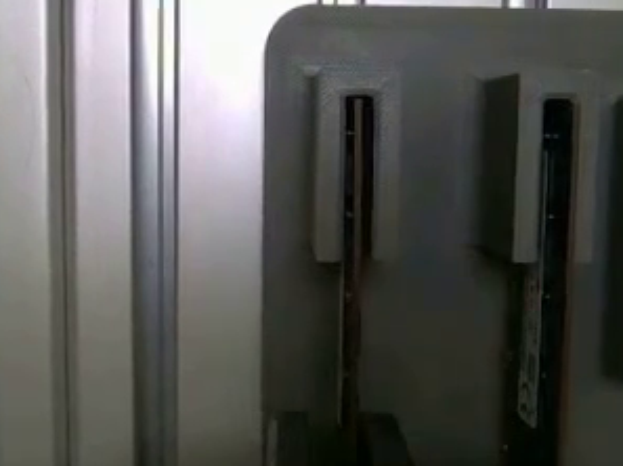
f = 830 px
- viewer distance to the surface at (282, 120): 16.6 cm
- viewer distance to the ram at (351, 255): 16.1 cm
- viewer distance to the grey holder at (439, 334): 17.2 cm
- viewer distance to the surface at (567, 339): 16.1 cm
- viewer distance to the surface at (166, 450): 18.1 cm
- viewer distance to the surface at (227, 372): 17.7 cm
